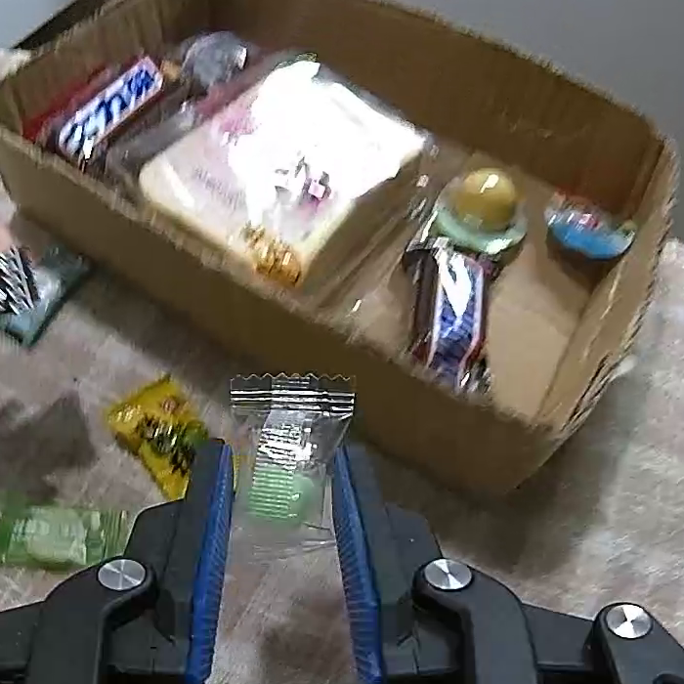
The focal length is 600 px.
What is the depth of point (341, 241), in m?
0.22
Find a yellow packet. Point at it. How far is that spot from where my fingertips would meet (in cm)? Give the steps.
Where the fingertips would meet: at (279, 473), depth ≈ 12.9 cm
Yellow packet: at (154, 419), depth ≈ 20.0 cm
Ahead = object depth − fingertip depth = 20.0 − 12.9 = 7.1 cm
Right of the fingertips ≈ -4.2 cm
Down from the fingertips ≈ 0.2 cm
Distance = √(ahead² + right² + down²) = √(7.1² + (-4.2)² + 0.2²) = 8.3 cm
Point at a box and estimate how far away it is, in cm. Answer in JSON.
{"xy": [562, 321], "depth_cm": 22.2}
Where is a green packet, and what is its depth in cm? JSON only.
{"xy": [29, 534], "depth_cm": 18.0}
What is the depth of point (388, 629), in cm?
7.0
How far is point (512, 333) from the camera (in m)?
0.22
